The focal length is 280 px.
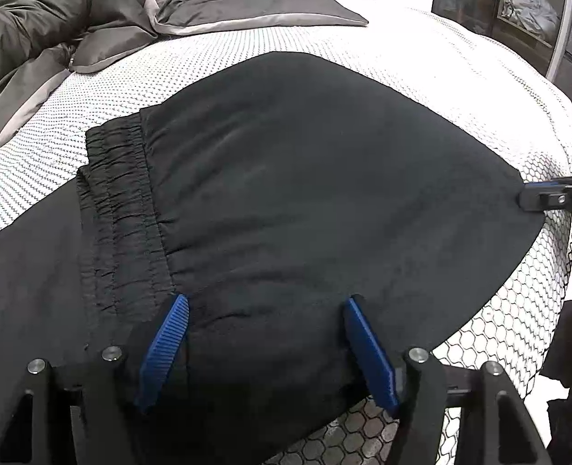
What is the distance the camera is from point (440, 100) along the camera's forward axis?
32.5 cm

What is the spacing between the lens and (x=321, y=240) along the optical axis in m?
0.160

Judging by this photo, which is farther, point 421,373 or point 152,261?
point 152,261

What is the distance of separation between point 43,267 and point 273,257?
0.529 ft

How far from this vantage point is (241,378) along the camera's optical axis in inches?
4.47

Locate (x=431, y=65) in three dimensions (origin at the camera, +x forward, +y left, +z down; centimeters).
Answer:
(41.3, -28.0, -31.3)

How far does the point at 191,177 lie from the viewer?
0.586ft

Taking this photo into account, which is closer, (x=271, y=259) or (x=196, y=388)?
(x=196, y=388)

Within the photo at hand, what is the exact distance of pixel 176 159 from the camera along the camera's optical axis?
7.34 inches

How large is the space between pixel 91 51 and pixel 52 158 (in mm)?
390

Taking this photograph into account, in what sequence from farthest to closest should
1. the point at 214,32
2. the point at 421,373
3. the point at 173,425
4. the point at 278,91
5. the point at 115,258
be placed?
1. the point at 214,32
2. the point at 278,91
3. the point at 115,258
4. the point at 173,425
5. the point at 421,373

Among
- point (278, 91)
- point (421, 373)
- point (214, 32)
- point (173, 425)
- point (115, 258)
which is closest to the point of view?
point (421, 373)

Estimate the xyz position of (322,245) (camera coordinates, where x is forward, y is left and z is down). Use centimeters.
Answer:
(15.9, -2.1, 0.7)

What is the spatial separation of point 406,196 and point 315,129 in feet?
0.283

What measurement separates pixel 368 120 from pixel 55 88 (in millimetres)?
642

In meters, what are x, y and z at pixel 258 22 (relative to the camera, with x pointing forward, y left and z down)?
(0.494, 0.051, -0.464)

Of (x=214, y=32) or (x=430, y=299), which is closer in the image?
(x=430, y=299)

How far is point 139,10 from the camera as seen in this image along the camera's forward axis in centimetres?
45.6

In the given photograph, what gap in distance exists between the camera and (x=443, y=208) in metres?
0.180

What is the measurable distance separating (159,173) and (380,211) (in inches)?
5.94

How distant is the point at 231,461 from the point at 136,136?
23.0 centimetres

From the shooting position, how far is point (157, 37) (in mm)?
505

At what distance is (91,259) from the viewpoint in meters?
0.144
